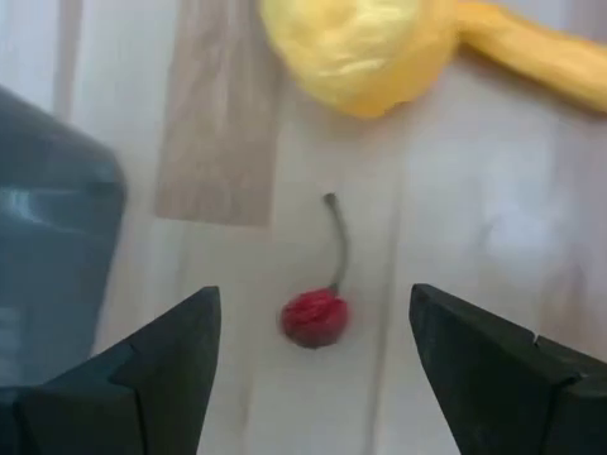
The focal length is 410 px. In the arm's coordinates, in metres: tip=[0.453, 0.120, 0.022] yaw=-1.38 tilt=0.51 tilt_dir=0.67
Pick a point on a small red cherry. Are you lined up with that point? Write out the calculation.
Small red cherry: at (314, 314)
Where the gripper would land: (327, 294)
Error right in the picture ≈ -0.003 m
Error up in the picture ≈ -0.006 m
Picture right, in the arm's axes = (cos(yaw), sin(yaw)) = (cos(-1.38), sin(-1.38)) = (0.190, -0.982)
Picture up, in the arm's axes = (-sin(yaw), cos(yaw)) = (0.982, 0.190)
Move = error right × picture right + error up × picture up = -0.003 × (0.190, -0.982) + (-0.006) × (0.982, 0.190) = (-0.006, 0.002) m
New position = tip + move = (0.453, 0.120) + (-0.006, 0.002) = (0.447, 0.122) m
Length of the move = √((-0.006)² + 0.002²) = 0.006 m
Lined up (within 0.02 m)? 0.006 < 0.02, so yes
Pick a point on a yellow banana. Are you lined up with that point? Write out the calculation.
Yellow banana: at (560, 63)
Where the gripper would land: (327, 294)
Error right in the picture ≈ 0.068 m
Error up in the picture ≈ 0.066 m
Picture right, in the arm's axes = (cos(yaw), sin(yaw)) = (cos(-1.38), sin(-1.38)) = (0.190, -0.982)
Picture up, in the arm's axes = (-sin(yaw), cos(yaw)) = (0.982, 0.190)
Move = error right × picture right + error up × picture up = 0.068 × (0.190, -0.982) + 0.066 × (0.982, 0.190) = (0.078, -0.054) m
New position = tip + move = (0.453, 0.120) + (0.078, -0.054) = (0.531, 0.066) m
Length of the move = √(0.078² + (-0.054)²) = 0.095 m
Lined up (within 0.02 m)? 0.095 ≥ 0.02, so no
